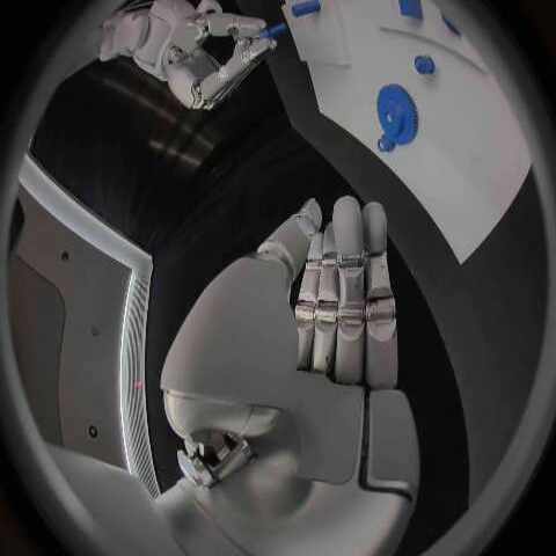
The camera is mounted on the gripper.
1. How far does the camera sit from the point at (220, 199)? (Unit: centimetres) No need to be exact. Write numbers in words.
One hundred seven centimetres
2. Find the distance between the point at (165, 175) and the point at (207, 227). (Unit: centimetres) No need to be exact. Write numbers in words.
Forty-nine centimetres
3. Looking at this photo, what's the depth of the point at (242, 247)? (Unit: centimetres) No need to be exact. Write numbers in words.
Eighty-nine centimetres
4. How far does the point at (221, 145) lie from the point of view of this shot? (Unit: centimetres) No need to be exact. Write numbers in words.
Ninety-one centimetres
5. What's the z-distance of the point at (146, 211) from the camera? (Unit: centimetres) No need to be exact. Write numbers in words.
One hundred three centimetres
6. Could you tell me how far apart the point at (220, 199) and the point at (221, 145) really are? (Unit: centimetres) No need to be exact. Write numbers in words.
Thirty-two centimetres
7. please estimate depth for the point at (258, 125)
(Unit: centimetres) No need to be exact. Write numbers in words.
Eighty-seven centimetres
